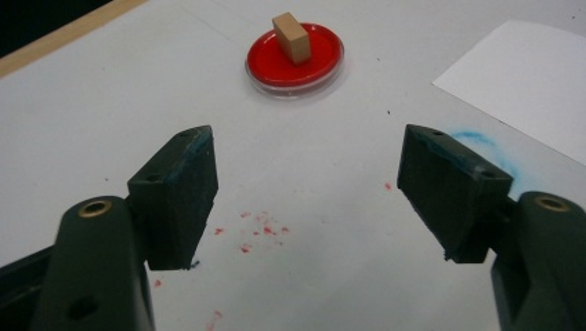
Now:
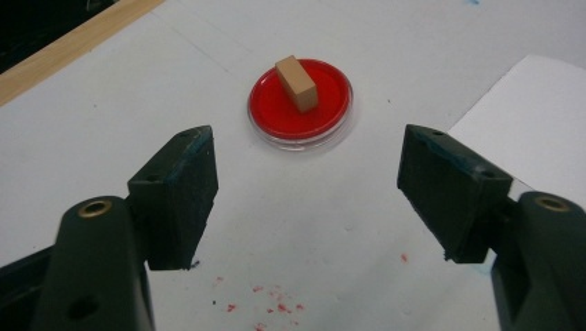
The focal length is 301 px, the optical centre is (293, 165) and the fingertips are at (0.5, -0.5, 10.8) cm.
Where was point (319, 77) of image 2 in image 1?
[313, 37]
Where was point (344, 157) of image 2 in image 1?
[334, 105]
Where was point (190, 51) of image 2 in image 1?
[195, 24]
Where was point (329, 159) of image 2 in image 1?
[320, 108]
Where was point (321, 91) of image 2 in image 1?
[314, 47]
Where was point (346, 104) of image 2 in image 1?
[337, 58]
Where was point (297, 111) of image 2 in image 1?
[291, 62]
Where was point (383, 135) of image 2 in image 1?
[372, 87]
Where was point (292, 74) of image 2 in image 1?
[287, 27]
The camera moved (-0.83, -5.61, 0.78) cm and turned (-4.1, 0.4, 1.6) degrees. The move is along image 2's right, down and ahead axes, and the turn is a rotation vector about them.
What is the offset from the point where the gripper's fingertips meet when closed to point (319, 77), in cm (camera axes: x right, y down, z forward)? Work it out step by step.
Match in image 1: (313, 37)
Lens distortion: small
Without the rotation = (313, 37) rotated by (4.1, -0.4, -1.6) degrees = (308, 10)
Shift in y = 10 − 77 = -67 px
Pixels from centre = 10 − 165 = -155 px
Depth = (focal length × move down − pixels from centre × move ahead) ÷ shift = (301 × (-5.61) − (-155) × 0.78) ÷ (-67) = (-1688.61 − (-120.9)) ÷ (-67) = -1567.71 ÷ (-67) = 23.4 cm
Right of the camera = (x − centre x) × depth ÷ focal length = (319 − 293) × 23.4 ÷ 301 = 2.0 cm
Down from the camera = (y − centre y) × depth ÷ focal length = (77 − 165) × 23.4 ÷ 301 = -6.8 cm
Offset = (right, down, depth) − fingertips = (2.0, -6.8, 23.4) − (0.5, -0.5, 10.8) = (1.5, -6.3, 12.6) cm
Between the fingers? no
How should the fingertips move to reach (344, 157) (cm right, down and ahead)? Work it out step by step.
Match in image 1: (334, 105)
Lens distortion: small
Without the rotation = (334, 105) rotated by (4.1, -0.4, -1.6) degrees = (331, 81)
Shift in y = 81 − 157 = -76 px
Pixels from centre = 81 − 165 = -84 px
Depth = (focal length × move down − pixels from centre × move ahead) ÷ shift = (301 × (-5.61) − (-84) × 0.78) ÷ (-76) = (-1688.61 − (-65.52)) ÷ (-76) = -1623.09 ÷ (-76) = 21.4 cm
Right of the camera = (x − centre x) × depth ÷ focal length = (344 − 293) × 21.4 ÷ 301 = 3.6 cm
Down from the camera = (y − centre y) × depth ÷ focal length = (157 − 165) × 21.4 ÷ 301 = -0.6 cm
Offset = (right, down, depth) − fingertips = (3.6, -0.6, 21.4) − (0.5, -0.5, 10.8) = (3.1, -0.1, 10.6) cm
Between the fingers? no
